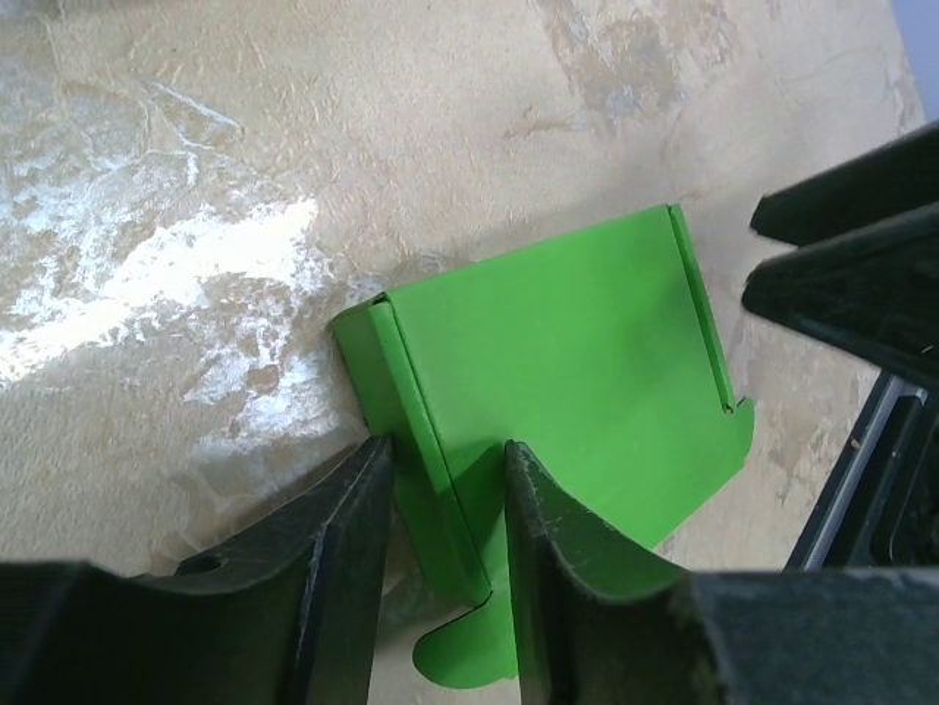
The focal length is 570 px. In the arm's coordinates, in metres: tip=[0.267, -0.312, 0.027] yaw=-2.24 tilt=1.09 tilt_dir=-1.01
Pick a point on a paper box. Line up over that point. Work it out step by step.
Paper box: at (572, 367)
Going straight down, the gripper lands at: (447, 451)
Error right in the image ≈ 0.038 m
Error up in the image ≈ 0.024 m
Image right, in the arm's axes = (cos(yaw), sin(yaw)) = (cos(-2.24), sin(-2.24)) = (-0.620, -0.784)
Image up, in the arm's axes = (-sin(yaw), cos(yaw)) = (0.784, -0.620)
Move = error right × image right + error up × image up = 0.038 × (-0.620, -0.784) + 0.024 × (0.784, -0.620) = (-0.005, -0.045) m
Goal = tip + move = (0.267, -0.312) + (-0.005, -0.045) = (0.262, -0.357) m
Distance to move = √((-0.005)² + (-0.045)²) = 0.045 m
Lined up before the move (within 0.02 m)? 0.045 ≥ 0.02, so no
